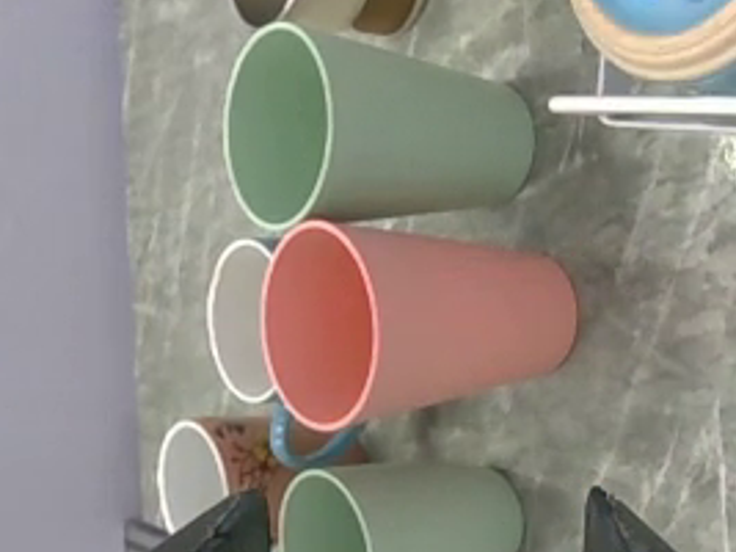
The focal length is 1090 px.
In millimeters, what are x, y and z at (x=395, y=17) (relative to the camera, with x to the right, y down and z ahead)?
(16, -135, 591)

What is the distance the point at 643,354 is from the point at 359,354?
0.129 meters

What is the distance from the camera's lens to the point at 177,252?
842mm

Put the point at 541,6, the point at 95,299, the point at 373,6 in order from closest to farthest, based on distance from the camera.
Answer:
the point at 541,6, the point at 373,6, the point at 95,299

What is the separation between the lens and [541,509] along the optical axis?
0.527 meters

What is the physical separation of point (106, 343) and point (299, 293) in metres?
0.470

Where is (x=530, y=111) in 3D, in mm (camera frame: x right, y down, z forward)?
(80, -79, 531)

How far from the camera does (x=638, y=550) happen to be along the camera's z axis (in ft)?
0.374

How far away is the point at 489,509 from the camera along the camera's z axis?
52.3 centimetres

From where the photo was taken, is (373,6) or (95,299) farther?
(95,299)

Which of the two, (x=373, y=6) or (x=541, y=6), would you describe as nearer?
(x=541, y=6)

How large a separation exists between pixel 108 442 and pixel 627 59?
2.379ft

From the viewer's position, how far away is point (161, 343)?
87.1 cm

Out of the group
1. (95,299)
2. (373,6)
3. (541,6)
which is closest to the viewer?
(541,6)

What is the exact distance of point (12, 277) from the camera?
0.877 m

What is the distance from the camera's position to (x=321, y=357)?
491mm

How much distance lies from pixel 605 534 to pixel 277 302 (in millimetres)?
373

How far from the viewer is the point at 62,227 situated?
0.902m

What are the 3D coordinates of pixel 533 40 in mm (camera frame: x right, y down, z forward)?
(81, -113, 530)

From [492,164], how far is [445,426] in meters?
0.156

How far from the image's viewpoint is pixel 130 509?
0.927 meters

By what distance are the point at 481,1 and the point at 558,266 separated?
0.145 metres
